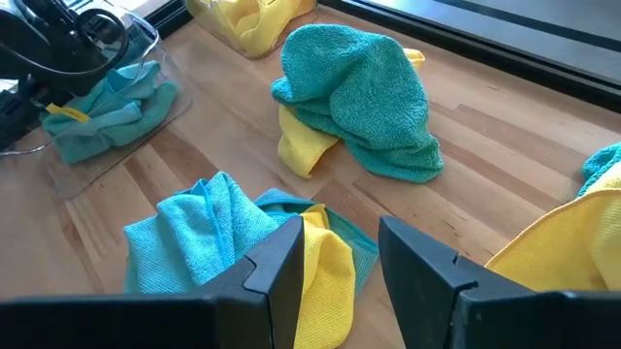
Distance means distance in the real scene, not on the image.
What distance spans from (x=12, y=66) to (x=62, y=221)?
0.193m

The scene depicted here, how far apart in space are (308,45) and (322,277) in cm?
24.1

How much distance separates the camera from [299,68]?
337 mm

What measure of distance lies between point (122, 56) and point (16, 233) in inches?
10.64

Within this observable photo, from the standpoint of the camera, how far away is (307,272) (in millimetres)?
247

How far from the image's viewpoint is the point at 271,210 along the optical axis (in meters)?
0.319

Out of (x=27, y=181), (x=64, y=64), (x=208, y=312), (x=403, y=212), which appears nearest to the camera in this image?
(x=208, y=312)

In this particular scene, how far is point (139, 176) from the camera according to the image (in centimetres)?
41.5

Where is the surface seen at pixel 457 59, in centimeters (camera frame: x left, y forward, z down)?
(-18.0, 40.2, -14.8)

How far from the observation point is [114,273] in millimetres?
343

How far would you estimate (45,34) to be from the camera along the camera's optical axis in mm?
339

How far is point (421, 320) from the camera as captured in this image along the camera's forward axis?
74 millimetres

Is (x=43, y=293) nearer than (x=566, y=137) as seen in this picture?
No

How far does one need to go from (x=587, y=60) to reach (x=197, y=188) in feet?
5.929

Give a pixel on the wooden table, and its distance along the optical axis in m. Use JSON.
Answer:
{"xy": [505, 165], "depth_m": 0.313}

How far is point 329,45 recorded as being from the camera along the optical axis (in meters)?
0.337

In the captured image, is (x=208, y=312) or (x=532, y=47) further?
(x=532, y=47)

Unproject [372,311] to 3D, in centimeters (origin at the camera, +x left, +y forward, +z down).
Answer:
(-4.7, 26.9, 11.8)
